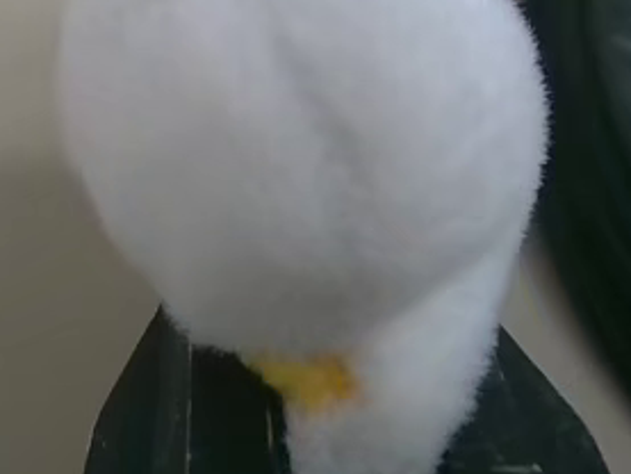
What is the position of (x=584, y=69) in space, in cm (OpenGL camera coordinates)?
(3.9, 2.4, -13.3)

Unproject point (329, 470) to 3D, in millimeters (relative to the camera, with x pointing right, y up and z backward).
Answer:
(1, -16, -63)

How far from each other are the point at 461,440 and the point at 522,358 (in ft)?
0.038

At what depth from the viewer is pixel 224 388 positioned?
2.63 inches

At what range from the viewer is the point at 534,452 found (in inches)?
2.55

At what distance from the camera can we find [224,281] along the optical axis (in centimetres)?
6.1

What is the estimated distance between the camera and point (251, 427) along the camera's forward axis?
0.064 m

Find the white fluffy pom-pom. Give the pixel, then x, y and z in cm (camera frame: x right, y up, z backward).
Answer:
(301,146), at (-0.1, 0.6, -5.6)

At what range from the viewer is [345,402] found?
0.063 metres

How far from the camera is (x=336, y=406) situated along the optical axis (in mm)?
63

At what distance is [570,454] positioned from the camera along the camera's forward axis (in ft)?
0.215

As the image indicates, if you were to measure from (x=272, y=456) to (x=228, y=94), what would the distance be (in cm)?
2.5

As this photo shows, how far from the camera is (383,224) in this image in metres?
0.058
